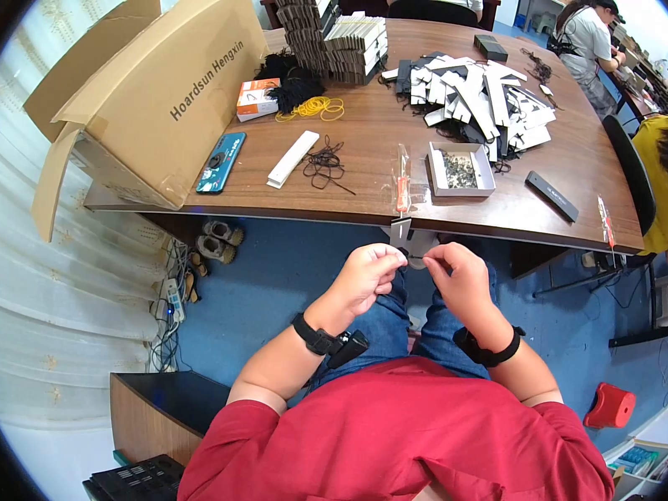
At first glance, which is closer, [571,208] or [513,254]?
[571,208]

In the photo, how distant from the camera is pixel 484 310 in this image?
0.29 meters

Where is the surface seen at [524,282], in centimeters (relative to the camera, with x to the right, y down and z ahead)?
(92.5, 16.3, 99.9)

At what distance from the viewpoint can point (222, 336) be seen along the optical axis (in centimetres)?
116.1

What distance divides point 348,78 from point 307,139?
22.1 cm

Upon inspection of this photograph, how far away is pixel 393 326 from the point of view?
52.2 centimetres

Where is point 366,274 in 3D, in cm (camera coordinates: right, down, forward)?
(4.0, 3.0, 32.0)

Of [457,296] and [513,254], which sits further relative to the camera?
[513,254]

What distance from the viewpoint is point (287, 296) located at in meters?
1.18

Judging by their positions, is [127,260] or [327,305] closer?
[327,305]

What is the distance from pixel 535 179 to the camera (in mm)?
364

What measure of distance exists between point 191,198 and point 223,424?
1.472ft

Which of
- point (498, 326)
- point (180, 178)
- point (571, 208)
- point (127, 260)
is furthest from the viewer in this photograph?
point (127, 260)

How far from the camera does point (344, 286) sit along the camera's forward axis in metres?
0.33

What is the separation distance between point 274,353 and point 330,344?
8.1 cm

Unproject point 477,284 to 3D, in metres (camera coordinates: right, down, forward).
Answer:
(0.177, 0.044, 0.284)

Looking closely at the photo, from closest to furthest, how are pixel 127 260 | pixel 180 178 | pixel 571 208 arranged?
pixel 571 208 < pixel 180 178 < pixel 127 260

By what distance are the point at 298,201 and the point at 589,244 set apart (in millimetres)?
584

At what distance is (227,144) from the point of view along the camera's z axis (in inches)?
20.03

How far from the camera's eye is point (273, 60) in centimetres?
54.4

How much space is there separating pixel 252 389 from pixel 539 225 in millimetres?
533

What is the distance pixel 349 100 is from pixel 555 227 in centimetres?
50.1

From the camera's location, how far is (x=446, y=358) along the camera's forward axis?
1.474 ft
